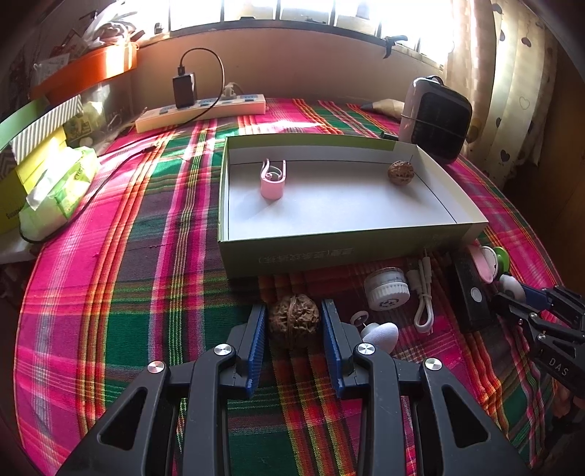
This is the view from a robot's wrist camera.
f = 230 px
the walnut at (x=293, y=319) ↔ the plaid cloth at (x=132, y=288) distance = 11.7 cm
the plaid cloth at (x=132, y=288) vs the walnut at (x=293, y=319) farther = the plaid cloth
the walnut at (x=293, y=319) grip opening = 2.6 cm
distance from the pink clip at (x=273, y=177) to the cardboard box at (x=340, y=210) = 6.8 cm
